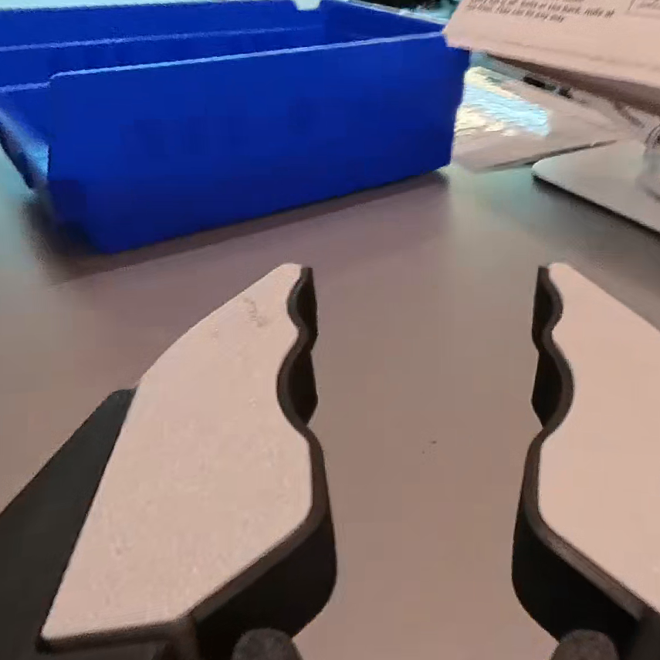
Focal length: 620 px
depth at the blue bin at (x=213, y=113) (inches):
14
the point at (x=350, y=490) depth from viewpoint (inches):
9
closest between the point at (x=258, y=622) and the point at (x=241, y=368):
point at (x=258, y=622)
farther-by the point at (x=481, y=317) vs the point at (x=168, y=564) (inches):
10
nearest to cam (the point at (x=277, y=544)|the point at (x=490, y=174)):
point at (x=277, y=544)
